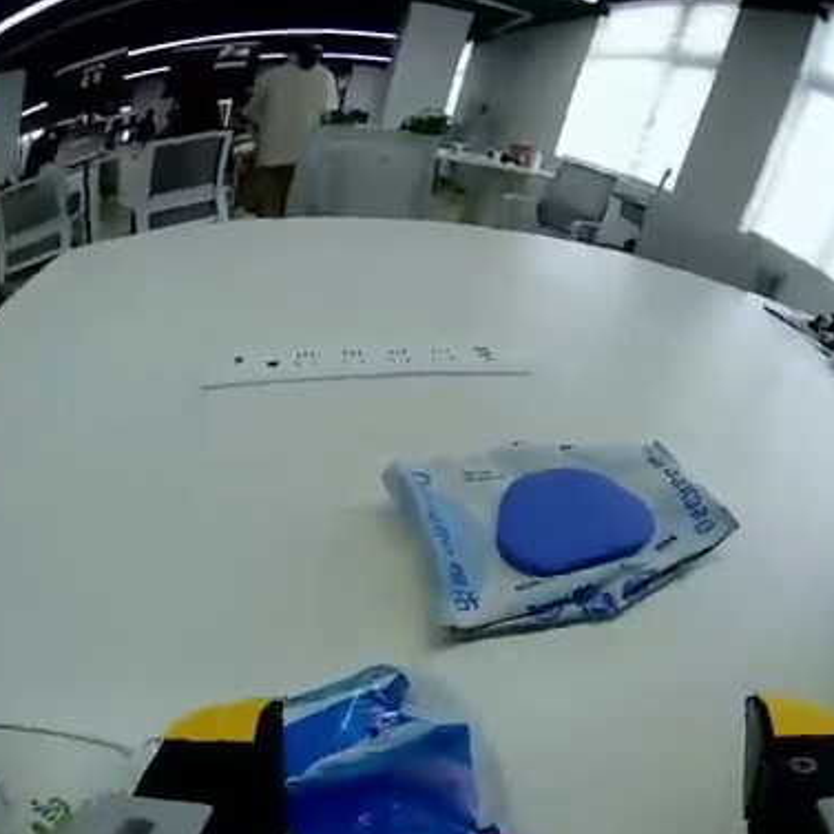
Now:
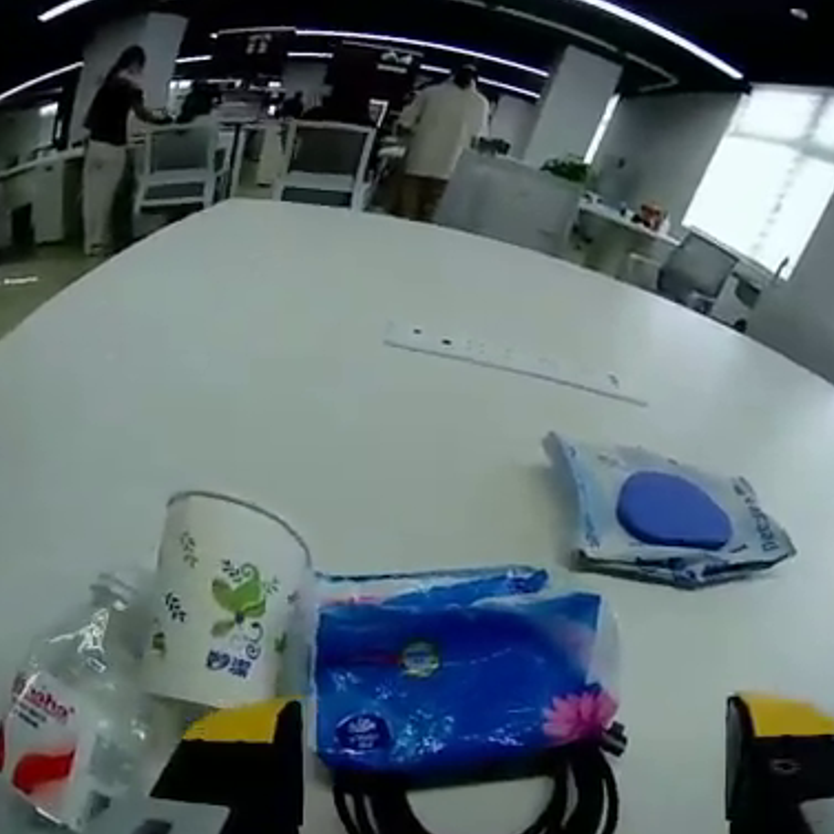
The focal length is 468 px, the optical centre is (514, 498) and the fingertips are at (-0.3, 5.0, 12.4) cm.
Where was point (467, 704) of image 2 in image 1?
out of view
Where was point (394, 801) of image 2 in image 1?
out of view
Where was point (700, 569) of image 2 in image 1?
[618, 590]
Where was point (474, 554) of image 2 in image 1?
[325, 656]
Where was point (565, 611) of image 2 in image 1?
[428, 750]
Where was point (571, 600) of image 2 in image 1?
[433, 736]
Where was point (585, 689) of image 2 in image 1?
[479, 833]
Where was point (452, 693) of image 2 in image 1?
out of view
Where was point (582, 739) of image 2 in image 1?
out of view
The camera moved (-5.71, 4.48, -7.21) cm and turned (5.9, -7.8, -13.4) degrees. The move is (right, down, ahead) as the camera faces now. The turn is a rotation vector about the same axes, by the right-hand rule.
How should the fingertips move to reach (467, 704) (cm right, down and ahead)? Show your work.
In image 1: out of view, so can't triangulate
Depth: about 18.2 cm
Right of the camera: about -2.0 cm
Down from the camera: about 8.6 cm
From the fingertips = (right, down, depth) - fingertips = (-2.0, 8.6, 18.2) - (-0.3, 5.0, 12.4) = (-1.7, 3.6, 5.8) cm
Between the fingers? no
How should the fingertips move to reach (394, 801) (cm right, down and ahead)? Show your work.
In image 1: out of view, so can't triangulate
Depth: about 15.6 cm
Right of the camera: about -4.9 cm
Down from the camera: about 12.3 cm
From the fingertips = (right, down, depth) - fingertips = (-4.9, 12.3, 15.6) - (-0.3, 5.0, 12.4) = (-4.6, 7.3, 3.2) cm
Between the fingers? no
